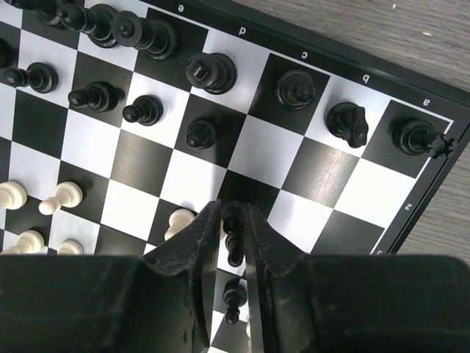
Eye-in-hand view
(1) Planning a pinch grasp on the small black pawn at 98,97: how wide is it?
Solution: 14 mm.
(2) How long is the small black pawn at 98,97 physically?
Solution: 25 mm.
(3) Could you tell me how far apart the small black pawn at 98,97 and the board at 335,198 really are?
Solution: 134 mm.
